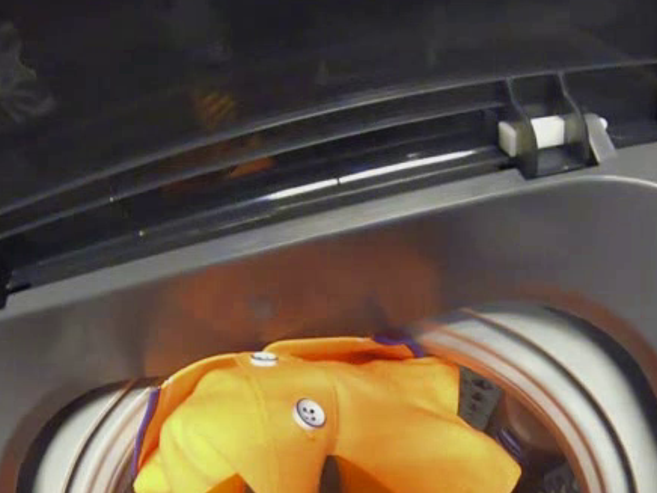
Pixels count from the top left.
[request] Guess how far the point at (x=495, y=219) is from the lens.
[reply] 0.163 m.
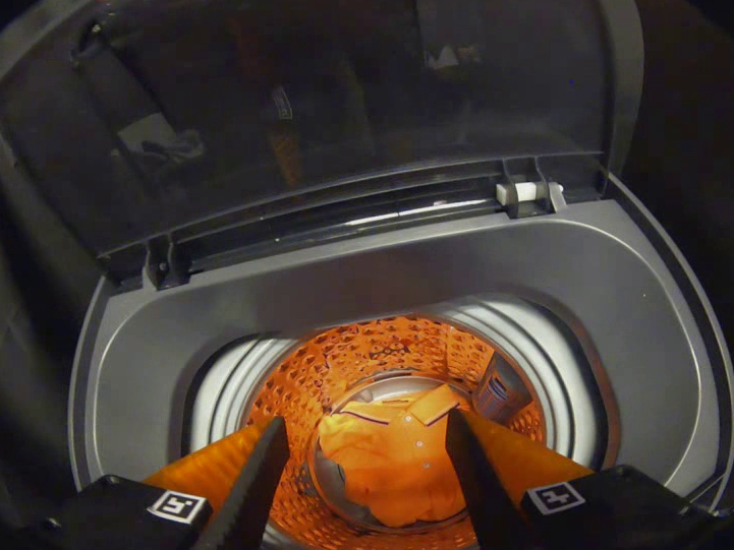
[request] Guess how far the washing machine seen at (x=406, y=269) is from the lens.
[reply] 0.194 m.
